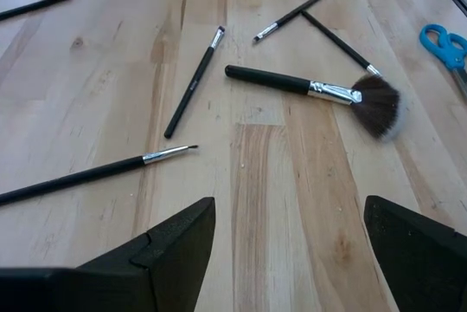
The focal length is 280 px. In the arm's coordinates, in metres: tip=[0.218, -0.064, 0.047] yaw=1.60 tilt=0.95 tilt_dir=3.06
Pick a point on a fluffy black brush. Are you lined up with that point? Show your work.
Fluffy black brush: at (373, 99)
Spot straight below the gripper: (268, 251)
Error right in the picture: about 0.087 m
Error up in the picture: about 0.123 m
Picture right, in the arm's axes = (cos(yaw), sin(yaw)) = (cos(1.60), sin(1.60)) = (-0.029, 1.000)
Picture up, in the arm's axes = (-sin(yaw), cos(yaw)) = (-1.000, -0.029)
Move = error right * picture right + error up * picture up = 0.087 * (-0.029, 1.000) + 0.123 * (-1.000, -0.029) = (-0.126, 0.083) m
Goal = tip + move = (0.218, -0.064) + (-0.126, 0.083) = (0.092, 0.019) m
Distance to move = sqrt((-0.126)^2 + 0.083^2) = 0.151 m
Lined up (within 0.02 m)? 0.151 >= 0.02, so no
